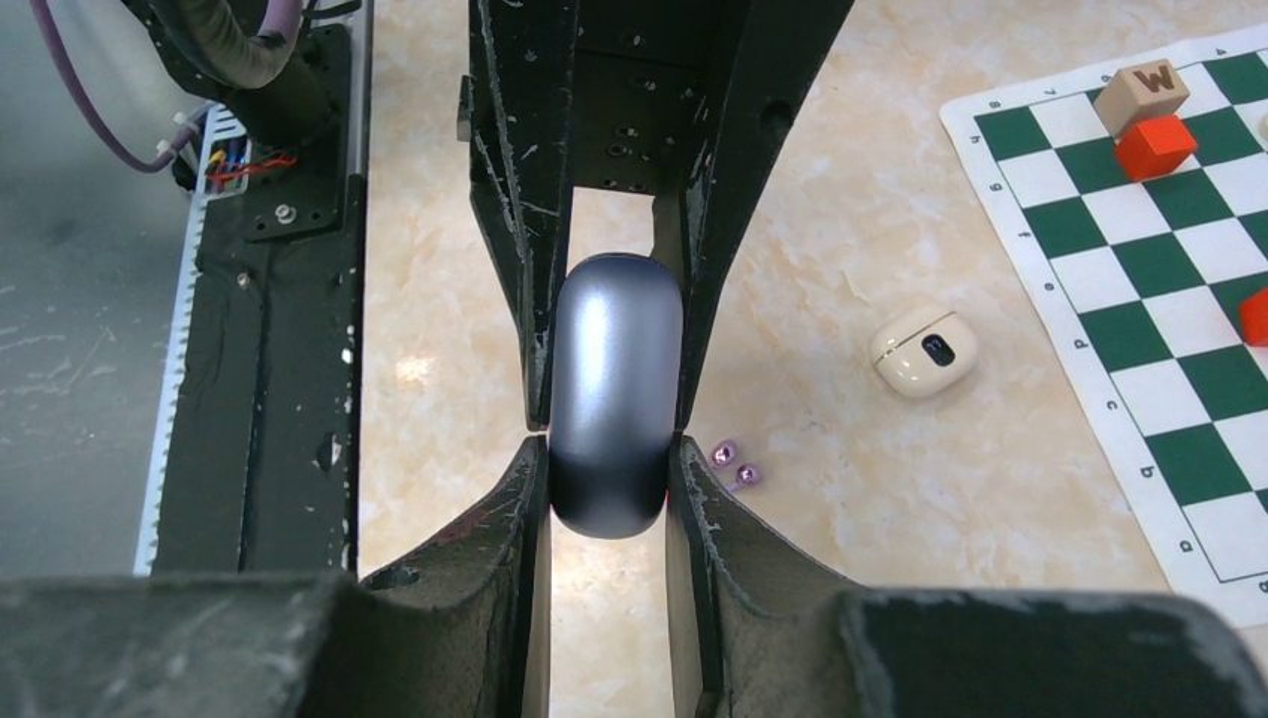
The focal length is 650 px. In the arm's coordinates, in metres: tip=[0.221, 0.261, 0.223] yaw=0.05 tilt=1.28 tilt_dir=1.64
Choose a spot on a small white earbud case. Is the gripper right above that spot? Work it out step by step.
Small white earbud case: at (924, 350)
Going straight down, the gripper lands at: (617, 452)
Offset right in the image ≈ 0.146 m
Offset up in the image ≈ 0.103 m
Image right, in the arm's axes = (cos(yaw), sin(yaw)) = (cos(0.05), sin(0.05)) = (0.999, 0.050)
Image up, in the arm's axes = (-sin(yaw), cos(yaw)) = (-0.050, 0.999)
Move = offset right × image right + offset up × image up = 0.146 × (0.999, 0.050) + 0.103 × (-0.050, 0.999) = (0.141, 0.110) m
New position = tip + move = (0.221, 0.261) + (0.141, 0.110) = (0.362, 0.371) m
Distance to move = √(0.141² + 0.110²) = 0.179 m
Lined up (within 0.02 m)? 0.179 ≥ 0.02, so no
